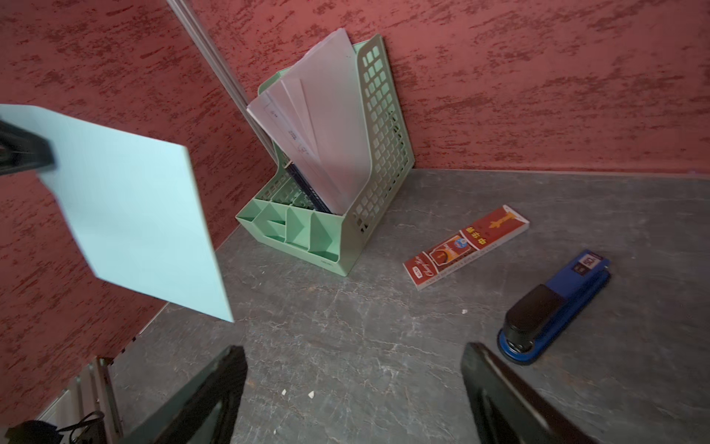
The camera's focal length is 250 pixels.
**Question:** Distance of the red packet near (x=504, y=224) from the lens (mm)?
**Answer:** 388 mm.

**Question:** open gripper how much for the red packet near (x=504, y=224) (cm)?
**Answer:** 4.7 cm.

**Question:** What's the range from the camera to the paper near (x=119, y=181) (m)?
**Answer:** 0.135 m.

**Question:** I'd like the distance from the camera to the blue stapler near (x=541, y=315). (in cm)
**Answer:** 25.7 cm.

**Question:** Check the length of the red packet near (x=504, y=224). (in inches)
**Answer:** 7.6 in.

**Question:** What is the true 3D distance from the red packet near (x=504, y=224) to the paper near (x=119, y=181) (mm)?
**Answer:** 446 mm.

